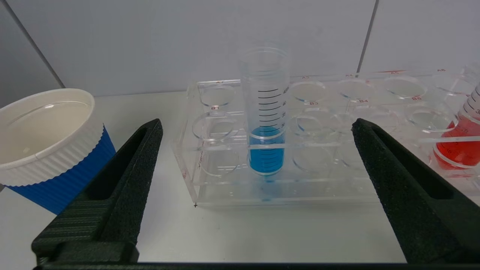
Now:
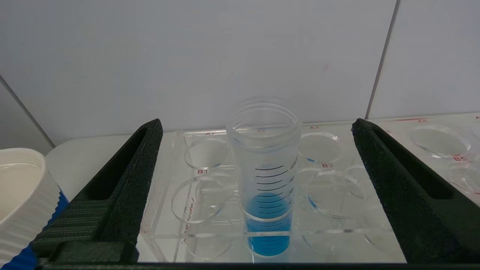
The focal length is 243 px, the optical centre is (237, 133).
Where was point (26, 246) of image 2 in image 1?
[83, 159]
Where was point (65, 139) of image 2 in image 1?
hidden
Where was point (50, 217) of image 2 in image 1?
[97, 141]
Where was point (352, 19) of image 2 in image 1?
out of view
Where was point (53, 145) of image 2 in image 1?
hidden
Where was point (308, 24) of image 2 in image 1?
out of view
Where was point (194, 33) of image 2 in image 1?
out of view
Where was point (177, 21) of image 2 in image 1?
out of view
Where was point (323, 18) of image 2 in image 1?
out of view
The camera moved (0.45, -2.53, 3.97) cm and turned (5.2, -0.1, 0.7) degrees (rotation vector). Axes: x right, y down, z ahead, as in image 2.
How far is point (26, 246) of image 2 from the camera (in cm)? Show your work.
Match in image 1: (83, 159)
Lens distortion: small
Corrected for the turn = (83, 159) rotated by (-5.2, 0.1, -0.7) degrees = (82, 183)
Disparity in y = 183 − 246 = -63 px
Pixels from centre = 183 − 133 = 50 px
Depth = (focal length × move down − pixels from centre × move ahead) / disparity = (243 × (-2.53) − 50 × 3.97) / (-63) = (-614.79 − 198.5) / (-63) = -813.29 / (-63) = 12.9 cm
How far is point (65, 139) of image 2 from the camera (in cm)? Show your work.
Match in image 1: hidden, so can't triangulate
Depth ≈ 32.1 cm
